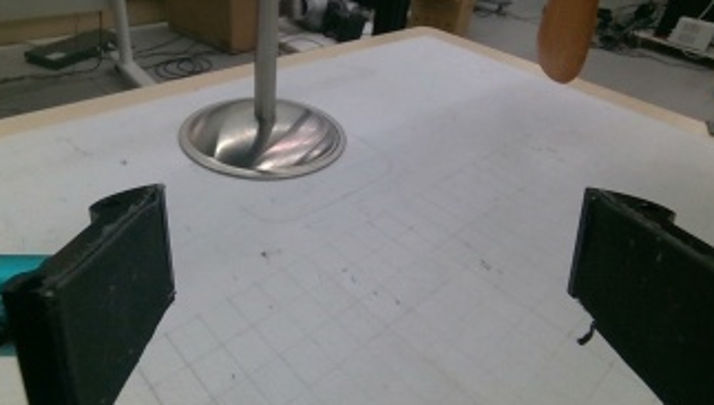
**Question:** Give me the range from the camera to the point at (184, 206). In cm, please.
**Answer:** 33.8cm.

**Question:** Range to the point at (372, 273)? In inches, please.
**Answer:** It's 12.2in away.

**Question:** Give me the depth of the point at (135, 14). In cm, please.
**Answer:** Estimated at 232.9cm.

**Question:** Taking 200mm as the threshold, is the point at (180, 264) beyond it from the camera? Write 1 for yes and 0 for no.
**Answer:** 1

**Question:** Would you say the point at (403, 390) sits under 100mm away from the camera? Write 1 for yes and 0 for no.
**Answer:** 0

